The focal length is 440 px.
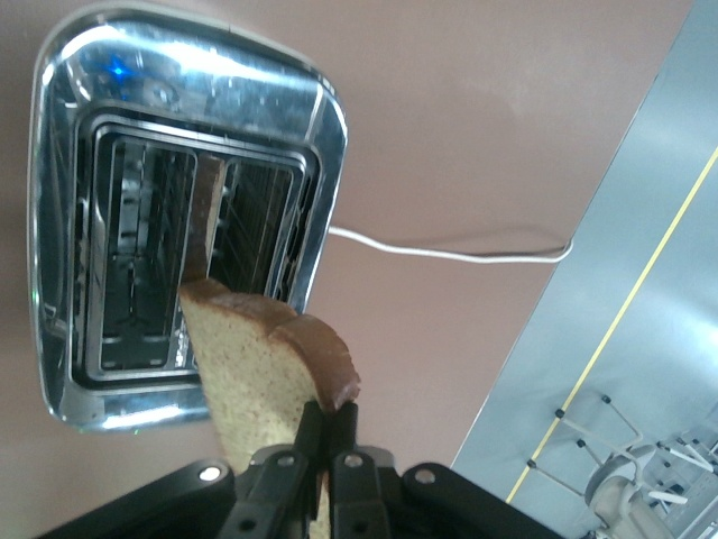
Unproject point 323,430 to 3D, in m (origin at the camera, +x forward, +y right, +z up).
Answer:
(0.143, -0.013, -0.053)

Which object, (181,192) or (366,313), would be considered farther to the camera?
(366,313)

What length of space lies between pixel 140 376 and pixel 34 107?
158 mm

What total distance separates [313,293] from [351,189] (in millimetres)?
135

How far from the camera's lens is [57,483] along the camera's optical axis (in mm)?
497

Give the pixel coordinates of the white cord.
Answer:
(448, 254)

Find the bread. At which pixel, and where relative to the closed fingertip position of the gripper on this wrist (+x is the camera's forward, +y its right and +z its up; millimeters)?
(265, 365), offset (18, -30, 20)

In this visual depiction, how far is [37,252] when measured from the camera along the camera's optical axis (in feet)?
0.695

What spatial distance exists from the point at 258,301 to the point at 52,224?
0.108 metres

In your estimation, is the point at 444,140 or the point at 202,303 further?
the point at 444,140

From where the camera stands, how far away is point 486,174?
1.814 feet

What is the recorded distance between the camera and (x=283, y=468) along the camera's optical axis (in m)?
0.114

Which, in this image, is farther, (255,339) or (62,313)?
(62,313)

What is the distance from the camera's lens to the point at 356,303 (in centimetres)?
56.3

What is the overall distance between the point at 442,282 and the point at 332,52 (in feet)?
1.106

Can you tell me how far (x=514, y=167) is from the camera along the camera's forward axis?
568 millimetres

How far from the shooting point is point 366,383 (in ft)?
2.128

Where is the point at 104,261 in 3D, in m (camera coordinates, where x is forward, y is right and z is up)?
(0.226, -0.135, 0.005)

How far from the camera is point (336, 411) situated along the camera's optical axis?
15.0 cm
